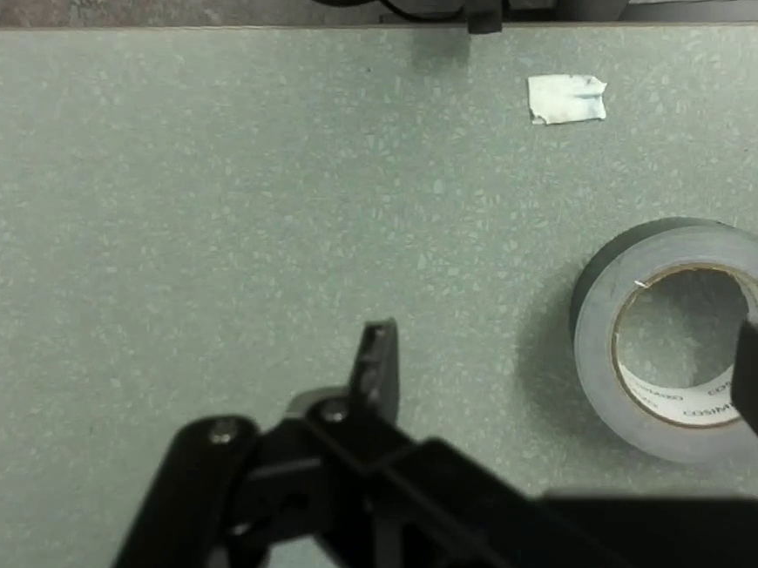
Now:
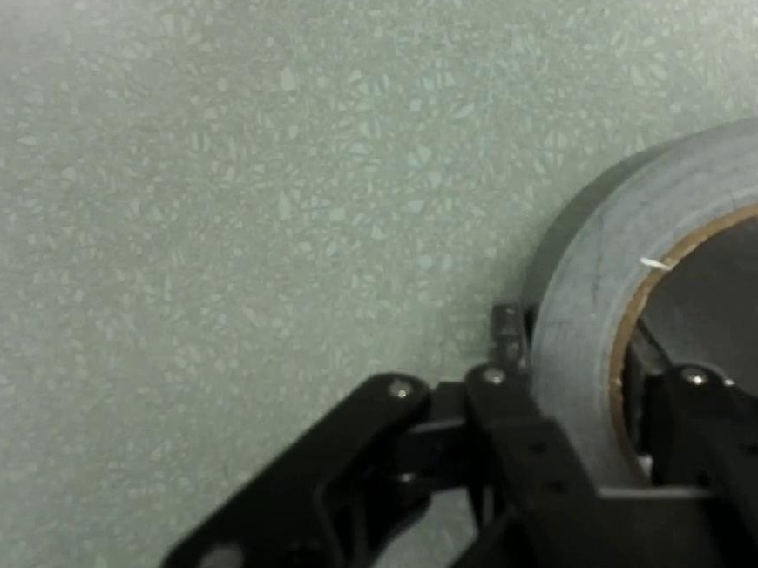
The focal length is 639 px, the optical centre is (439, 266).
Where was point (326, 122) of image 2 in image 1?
[457, 215]
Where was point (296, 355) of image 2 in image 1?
[413, 350]
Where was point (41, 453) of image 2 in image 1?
[234, 386]
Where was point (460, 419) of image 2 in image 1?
on the gripper
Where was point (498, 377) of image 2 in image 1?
on the gripper
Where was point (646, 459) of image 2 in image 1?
moved
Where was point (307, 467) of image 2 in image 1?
on the gripper
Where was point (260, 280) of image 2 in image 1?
[398, 301]
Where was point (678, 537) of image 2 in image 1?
on the gripper
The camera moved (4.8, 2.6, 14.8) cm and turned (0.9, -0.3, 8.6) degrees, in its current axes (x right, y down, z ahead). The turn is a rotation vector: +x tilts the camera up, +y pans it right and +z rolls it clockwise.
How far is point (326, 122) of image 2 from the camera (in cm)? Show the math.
In image 1: (457, 215)
Lens distortion: small
Corrected for the turn = (457, 215) rotated by (-0.9, 0.3, -8.6) degrees = (453, 223)
Disparity in x = 453 − 326 = 127 px
Pixels from centre = 453 − 439 = 14 px
Depth = (focal length × move right − pixels from centre × move ahead) / disparity = (639 × 4.8 − 14 × 14.8) / 127 = (3067.2 − 207.2) / 127 = 2860 / 127 = 22.5 cm
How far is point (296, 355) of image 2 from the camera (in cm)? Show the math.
In image 1: (413, 350)
Lens distortion: small
Corrected for the turn = (413, 350) rotated by (-0.9, 0.3, -8.6) degrees = (430, 363)
Disparity in x = 430 − 296 = 134 px
Pixels from centre = 430 − 439 = -9 px
Depth = (focal length × move right − pixels from centre × move ahead) / disparity = (639 × 4.8 − (-9) × 14.8) / 134 = (3067.2 − (-133.2)) / 134 = 3200.4 / 134 = 23.9 cm
